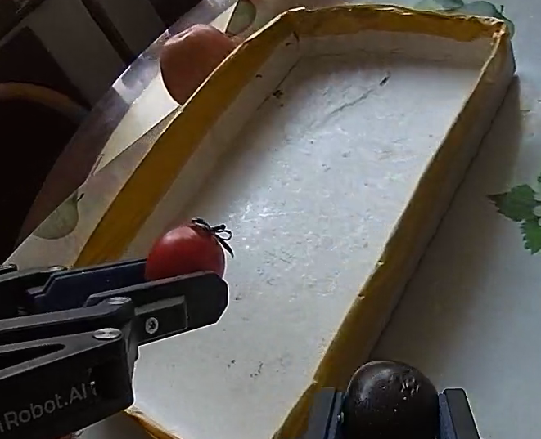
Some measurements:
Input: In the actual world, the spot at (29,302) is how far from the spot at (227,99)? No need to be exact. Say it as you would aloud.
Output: twenty-three centimetres
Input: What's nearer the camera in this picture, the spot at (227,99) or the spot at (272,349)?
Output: the spot at (272,349)
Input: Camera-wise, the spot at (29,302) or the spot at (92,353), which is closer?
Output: the spot at (92,353)
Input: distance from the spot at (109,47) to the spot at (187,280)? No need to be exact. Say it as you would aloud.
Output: one hundred twenty-two centimetres
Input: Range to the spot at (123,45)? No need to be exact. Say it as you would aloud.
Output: one hundred twenty-one centimetres
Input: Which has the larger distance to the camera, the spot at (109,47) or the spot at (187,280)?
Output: the spot at (109,47)
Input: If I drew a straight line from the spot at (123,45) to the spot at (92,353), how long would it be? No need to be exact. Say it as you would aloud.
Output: one hundred twenty-four centimetres
